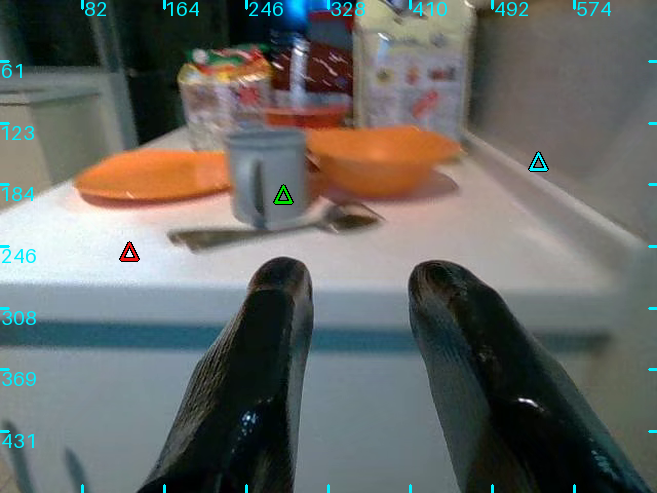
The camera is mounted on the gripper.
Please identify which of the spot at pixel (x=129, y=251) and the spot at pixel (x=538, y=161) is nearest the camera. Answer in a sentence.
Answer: The spot at pixel (x=129, y=251) is in front.
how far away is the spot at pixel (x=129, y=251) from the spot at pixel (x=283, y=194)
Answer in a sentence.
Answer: The distance is about 0.140 m.
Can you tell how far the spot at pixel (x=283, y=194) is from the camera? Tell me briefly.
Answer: About 0.380 m from the camera.
